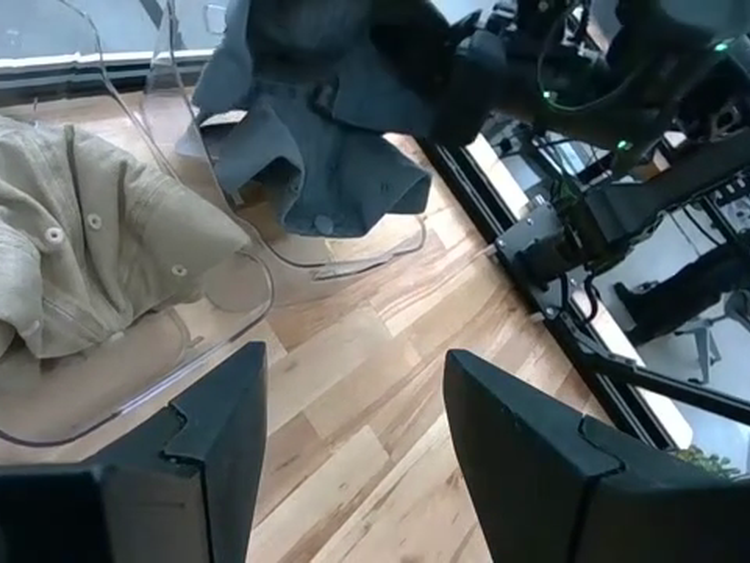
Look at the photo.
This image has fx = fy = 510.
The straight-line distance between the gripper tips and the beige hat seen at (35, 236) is 22.6 cm.
